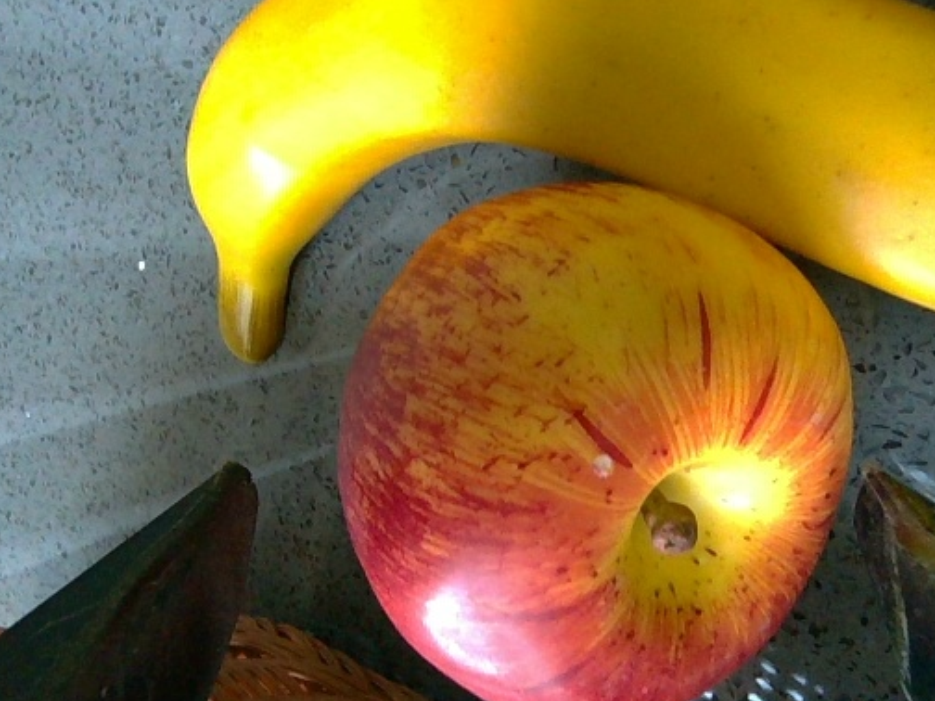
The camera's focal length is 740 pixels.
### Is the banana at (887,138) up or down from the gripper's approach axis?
up

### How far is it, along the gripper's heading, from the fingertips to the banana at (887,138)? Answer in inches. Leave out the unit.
0.6

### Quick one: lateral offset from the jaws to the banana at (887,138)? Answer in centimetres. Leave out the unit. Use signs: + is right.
4.2

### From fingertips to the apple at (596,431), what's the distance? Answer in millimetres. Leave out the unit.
26

